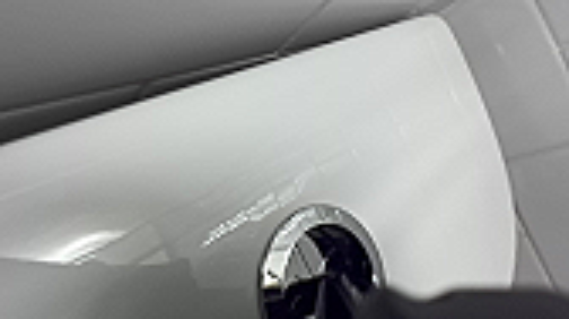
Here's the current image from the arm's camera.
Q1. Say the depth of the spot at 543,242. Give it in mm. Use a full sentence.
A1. The spot at 543,242 is at a depth of 302 mm.

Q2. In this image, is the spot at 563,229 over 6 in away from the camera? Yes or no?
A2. yes

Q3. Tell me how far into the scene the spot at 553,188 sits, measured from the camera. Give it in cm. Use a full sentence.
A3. The spot at 553,188 sits 28.2 cm from the camera.

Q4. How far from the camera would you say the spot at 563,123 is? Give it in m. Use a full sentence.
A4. The spot at 563,123 lies at roughly 0.269 m from the camera.

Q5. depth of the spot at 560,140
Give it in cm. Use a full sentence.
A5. The distance from the camera to the spot at 560,140 is 27.1 cm.

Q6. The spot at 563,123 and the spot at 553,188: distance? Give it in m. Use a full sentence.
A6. As the crow flies, the spot at 563,123 to the spot at 553,188 is 0.060 m.

